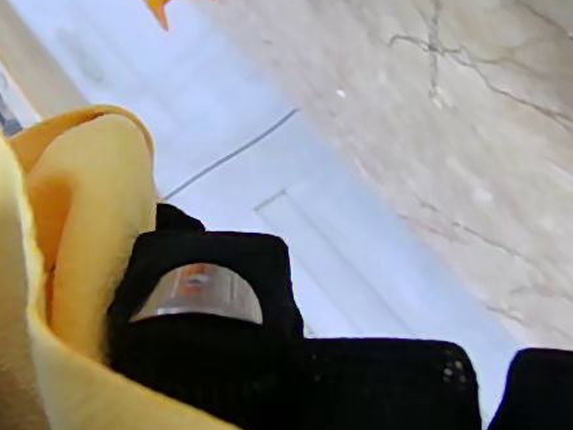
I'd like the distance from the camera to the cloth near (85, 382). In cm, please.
~6.8cm
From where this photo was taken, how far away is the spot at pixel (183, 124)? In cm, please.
~56.9cm
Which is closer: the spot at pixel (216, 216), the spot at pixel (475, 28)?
The spot at pixel (475, 28)
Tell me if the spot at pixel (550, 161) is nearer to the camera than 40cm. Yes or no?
Yes
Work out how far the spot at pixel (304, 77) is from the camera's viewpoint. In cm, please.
~47.9cm
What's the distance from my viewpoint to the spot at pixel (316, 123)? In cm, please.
~52.2cm
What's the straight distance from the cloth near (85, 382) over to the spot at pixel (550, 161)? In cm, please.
~24.2cm
